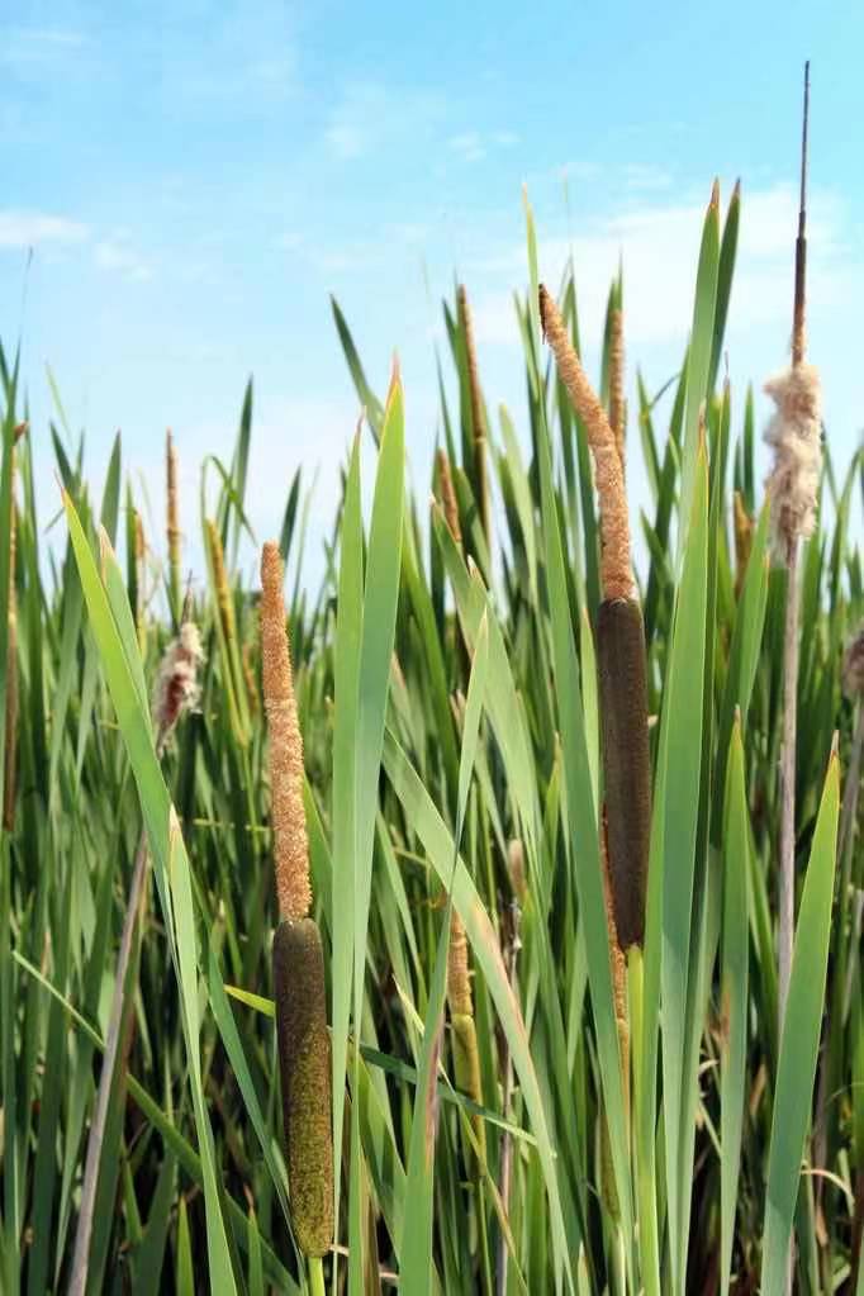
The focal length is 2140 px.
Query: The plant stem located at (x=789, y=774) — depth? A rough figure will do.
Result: 130 centimeters
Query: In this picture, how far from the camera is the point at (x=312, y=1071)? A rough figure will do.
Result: 95 centimeters
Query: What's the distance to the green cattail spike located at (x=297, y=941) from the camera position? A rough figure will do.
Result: 95 centimeters
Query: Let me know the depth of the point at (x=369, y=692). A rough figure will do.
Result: 93 centimeters
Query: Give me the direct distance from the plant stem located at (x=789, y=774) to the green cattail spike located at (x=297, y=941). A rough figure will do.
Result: 45 centimeters
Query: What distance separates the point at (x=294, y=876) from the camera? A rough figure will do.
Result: 94 centimeters
